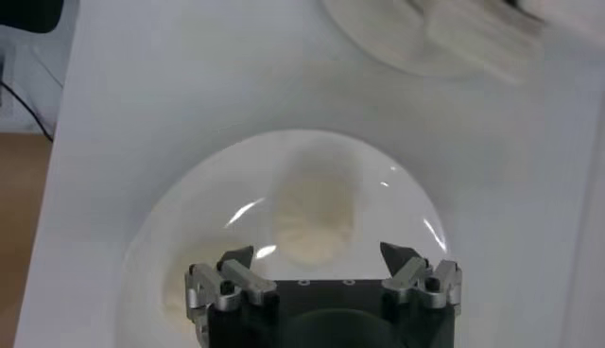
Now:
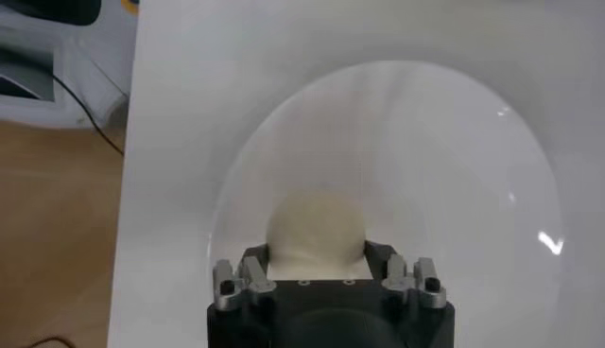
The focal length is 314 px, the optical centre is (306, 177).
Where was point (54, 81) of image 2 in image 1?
[3, 89]
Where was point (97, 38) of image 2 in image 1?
[55, 47]
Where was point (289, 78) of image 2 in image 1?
[211, 135]
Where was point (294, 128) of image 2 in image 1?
[209, 183]
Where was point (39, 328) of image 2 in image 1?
out of view
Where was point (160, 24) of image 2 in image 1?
[89, 78]
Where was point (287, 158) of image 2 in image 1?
[202, 210]
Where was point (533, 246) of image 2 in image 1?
hidden
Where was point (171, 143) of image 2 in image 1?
[91, 189]
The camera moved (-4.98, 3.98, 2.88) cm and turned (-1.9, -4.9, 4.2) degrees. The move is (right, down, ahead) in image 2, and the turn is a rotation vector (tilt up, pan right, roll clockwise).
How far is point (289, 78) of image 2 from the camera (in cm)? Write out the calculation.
Match in image 1: (211, 135)
Lens distortion: small
Corrected for the turn = (211, 135) rotated by (1.9, 4.9, -4.2) degrees = (236, 131)
Disparity in x = 236 - 289 = -53 px
Pixels from centre = 236 - 306 = -70 px
Depth = (focal length · move right - pixels from centre · move ahead) / disparity = (314 · (-4.98) - (-70) · 2.88) / (-53) = (-1563.72 - (-201.6)) / (-53) = -1362.12 / (-53) = 25.7 cm
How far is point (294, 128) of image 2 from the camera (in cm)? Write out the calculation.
Match in image 1: (209, 183)
Lens distortion: small
Corrected for the turn = (209, 183) rotated by (1.9, 4.9, -4.2) degrees = (238, 179)
Disparity in x = 238 - 294 = -56 px
Pixels from centre = 238 - 306 = -68 px
Depth = (focal length · move right - pixels from centre · move ahead) / disparity = (314 · (-4.98) - (-68) · 2.88) / (-56) = (-1563.72 - (-195.84)) / (-56) = -1367.88 / (-56) = 24.4 cm
